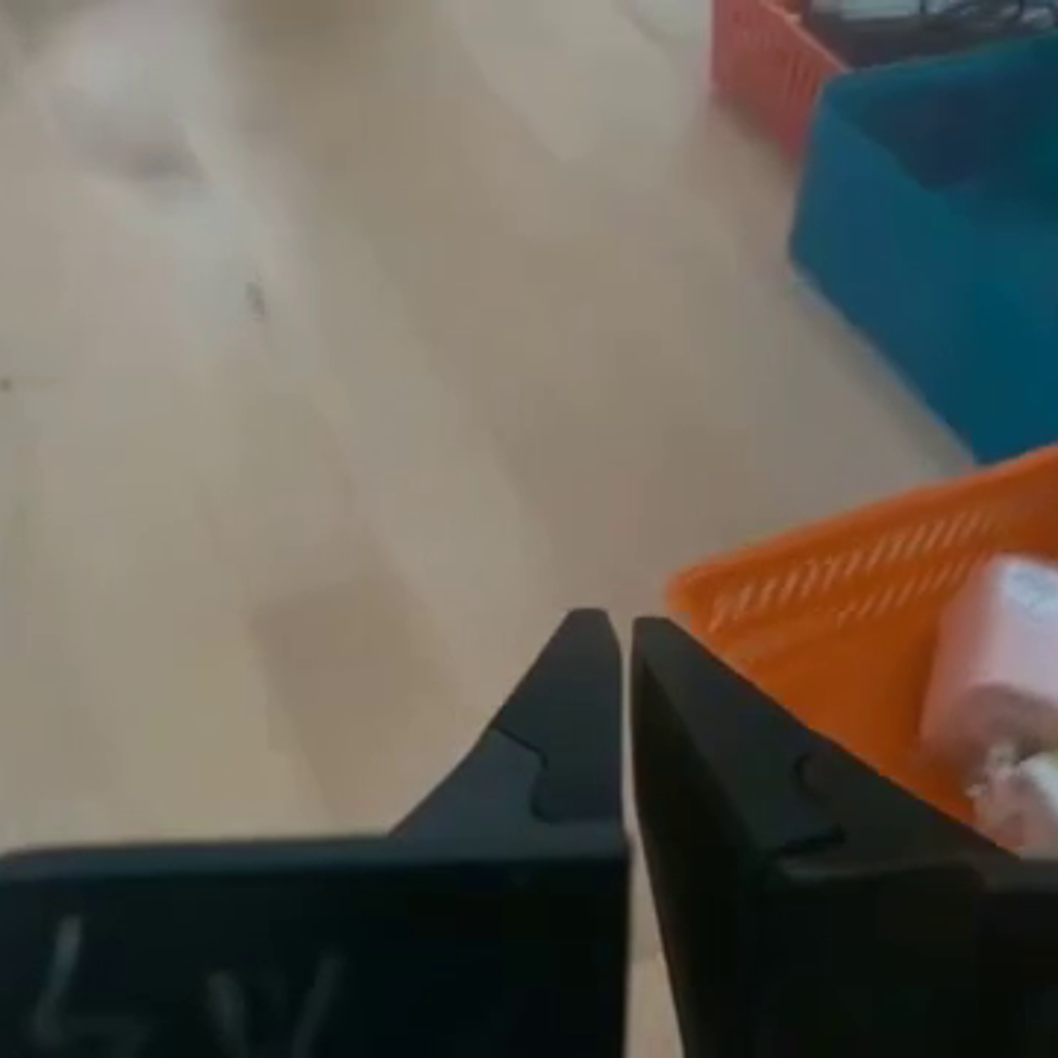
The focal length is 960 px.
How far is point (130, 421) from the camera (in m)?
0.31
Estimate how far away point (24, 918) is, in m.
0.03
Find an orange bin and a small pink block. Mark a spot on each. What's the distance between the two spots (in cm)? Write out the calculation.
Orange bin: at (815, 606), depth: about 26.1 cm
Small pink block: at (1003, 686), depth: about 23.8 cm
Gap across the image: about 4.5 cm
Depth gap = 26.1 - 23.8 = 2.3 cm
Distance = sqrt(gap across the image^2 + depth gap^2) = sqrt(4.5^2 + 2.3^2) = 5.1 cm
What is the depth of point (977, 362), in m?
0.32
